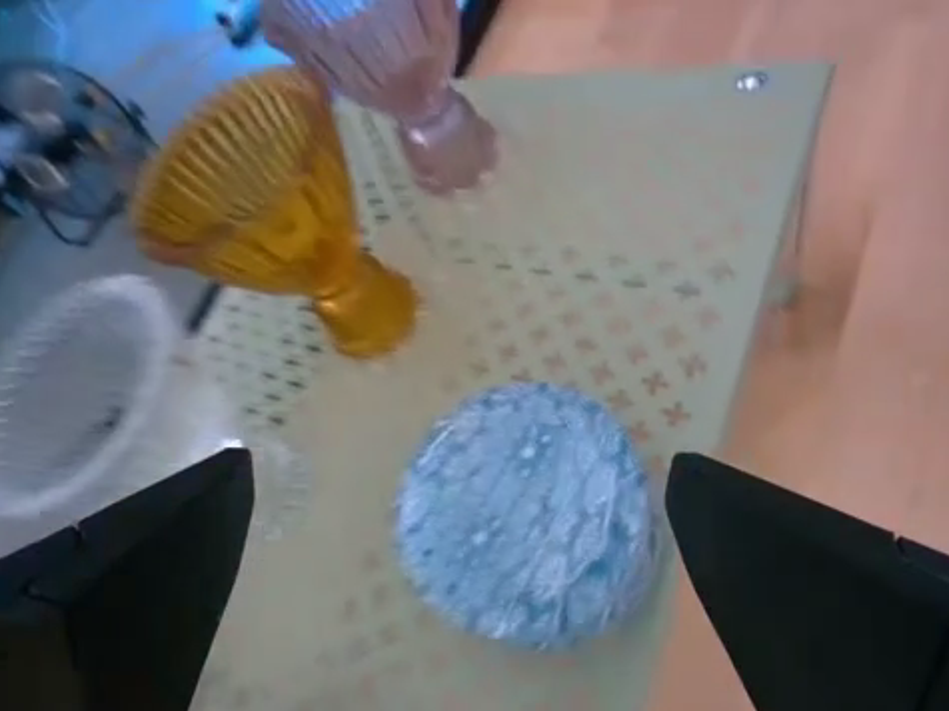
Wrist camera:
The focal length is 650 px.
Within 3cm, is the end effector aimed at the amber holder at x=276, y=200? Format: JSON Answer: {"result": false}
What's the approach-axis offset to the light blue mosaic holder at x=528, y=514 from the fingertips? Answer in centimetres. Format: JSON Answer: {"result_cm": 3.3}
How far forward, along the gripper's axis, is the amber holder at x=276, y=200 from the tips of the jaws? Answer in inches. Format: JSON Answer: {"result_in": 3.4}
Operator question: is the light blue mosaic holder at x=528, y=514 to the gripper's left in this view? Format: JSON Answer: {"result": false}
